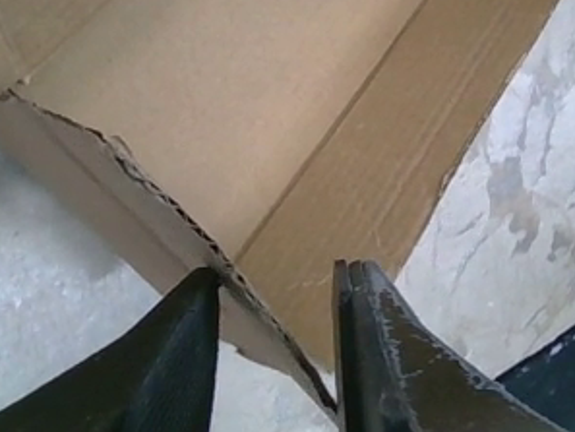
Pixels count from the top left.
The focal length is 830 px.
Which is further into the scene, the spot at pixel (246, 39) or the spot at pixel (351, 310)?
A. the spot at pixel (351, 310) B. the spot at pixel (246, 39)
B. the spot at pixel (246, 39)
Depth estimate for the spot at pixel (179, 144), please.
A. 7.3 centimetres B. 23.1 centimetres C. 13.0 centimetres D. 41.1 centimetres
B. 23.1 centimetres
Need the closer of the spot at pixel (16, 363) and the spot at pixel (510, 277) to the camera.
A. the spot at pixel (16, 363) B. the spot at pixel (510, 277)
A. the spot at pixel (16, 363)
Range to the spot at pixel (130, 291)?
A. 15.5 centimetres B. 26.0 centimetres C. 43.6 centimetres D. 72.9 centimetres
B. 26.0 centimetres
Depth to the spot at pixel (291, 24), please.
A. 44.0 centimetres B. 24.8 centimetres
B. 24.8 centimetres
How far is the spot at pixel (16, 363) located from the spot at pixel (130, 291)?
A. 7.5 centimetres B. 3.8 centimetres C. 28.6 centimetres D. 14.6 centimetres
B. 3.8 centimetres
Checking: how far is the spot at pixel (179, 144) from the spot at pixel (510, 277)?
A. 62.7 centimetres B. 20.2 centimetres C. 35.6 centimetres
B. 20.2 centimetres
